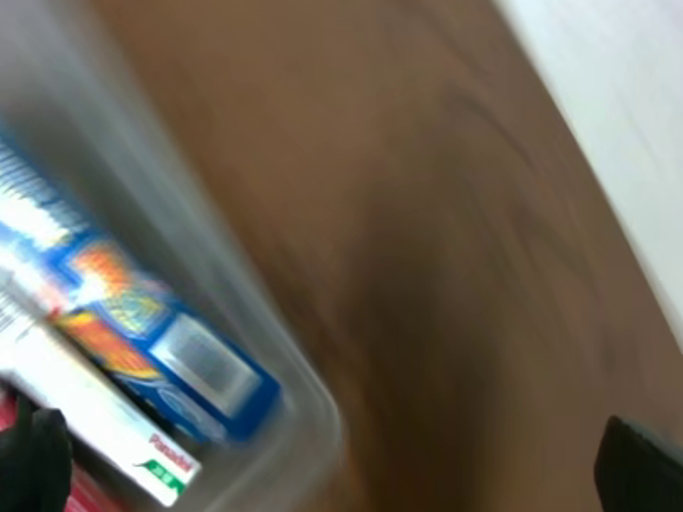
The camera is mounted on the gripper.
How far away does the surface at (532, 89) sit from the point where this was shot, in cm? Answer: Depth: 46.9 cm.
which one is more distant the surface at (640, 17) or the surface at (7, 61) Answer: The more distant is the surface at (640, 17).
Does the camera see the surface at (106, 140) from a shorter distance than the surface at (319, 215)? Yes or no? Answer: yes
need distance the surface at (532, 89) to the surface at (106, 140)
In cm, please. Answer: It comes to 34.9 cm.
Find the distance between the surface at (417, 328) and the camera. In cm, please. Answer: The depth is 36.9 cm.
